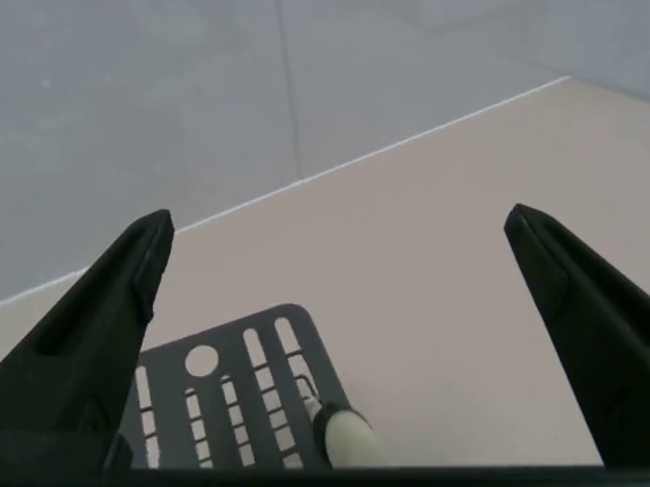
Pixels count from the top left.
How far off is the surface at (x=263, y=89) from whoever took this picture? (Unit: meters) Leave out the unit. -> 0.577
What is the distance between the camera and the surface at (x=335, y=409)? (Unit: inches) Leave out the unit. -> 7.7
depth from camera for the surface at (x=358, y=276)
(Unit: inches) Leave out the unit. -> 21.3
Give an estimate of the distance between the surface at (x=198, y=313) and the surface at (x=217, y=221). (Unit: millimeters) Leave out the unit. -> 175
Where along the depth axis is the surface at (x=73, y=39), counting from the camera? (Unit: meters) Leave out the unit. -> 0.432
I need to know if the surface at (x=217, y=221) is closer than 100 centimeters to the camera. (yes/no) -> Yes.
